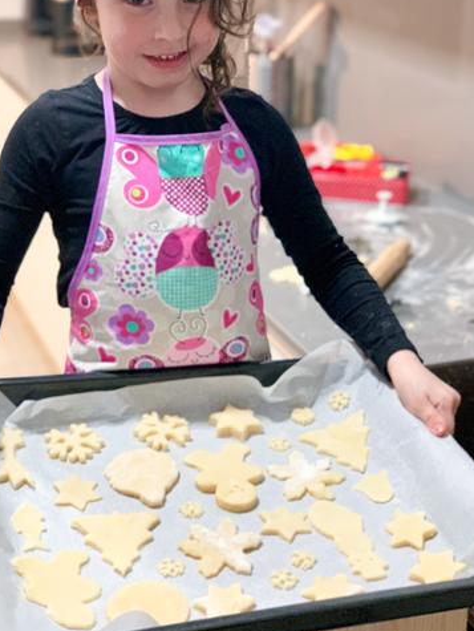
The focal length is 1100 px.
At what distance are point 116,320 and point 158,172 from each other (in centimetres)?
16

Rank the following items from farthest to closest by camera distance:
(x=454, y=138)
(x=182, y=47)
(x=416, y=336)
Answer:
(x=454, y=138) > (x=416, y=336) > (x=182, y=47)

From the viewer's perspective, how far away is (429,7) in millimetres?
1938

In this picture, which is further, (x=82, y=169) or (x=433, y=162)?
(x=433, y=162)

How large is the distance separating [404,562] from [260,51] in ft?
5.37

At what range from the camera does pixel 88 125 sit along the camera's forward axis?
108 centimetres

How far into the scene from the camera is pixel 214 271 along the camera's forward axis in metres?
1.11

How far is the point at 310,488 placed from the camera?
101cm

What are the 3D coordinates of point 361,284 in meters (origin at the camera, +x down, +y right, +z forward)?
(-0.03, 0.13, 1.12)

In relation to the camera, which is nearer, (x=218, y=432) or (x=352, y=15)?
(x=218, y=432)

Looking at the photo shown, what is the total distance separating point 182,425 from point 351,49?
136 centimetres

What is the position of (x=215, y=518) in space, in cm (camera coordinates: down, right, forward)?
(18, -2, 97)

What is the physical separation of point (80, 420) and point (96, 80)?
342 millimetres

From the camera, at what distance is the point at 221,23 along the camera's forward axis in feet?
3.37

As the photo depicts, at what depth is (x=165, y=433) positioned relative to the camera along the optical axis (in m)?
1.06

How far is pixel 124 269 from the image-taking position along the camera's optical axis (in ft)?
3.58

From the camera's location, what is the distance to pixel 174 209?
109 centimetres

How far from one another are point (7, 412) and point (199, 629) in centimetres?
35

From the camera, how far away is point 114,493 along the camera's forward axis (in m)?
1.00

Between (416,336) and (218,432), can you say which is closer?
(218,432)

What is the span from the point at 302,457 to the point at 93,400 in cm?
21

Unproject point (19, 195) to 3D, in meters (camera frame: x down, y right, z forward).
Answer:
(-0.12, -0.21, 1.06)

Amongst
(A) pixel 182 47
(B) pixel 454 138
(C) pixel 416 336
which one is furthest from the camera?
(B) pixel 454 138
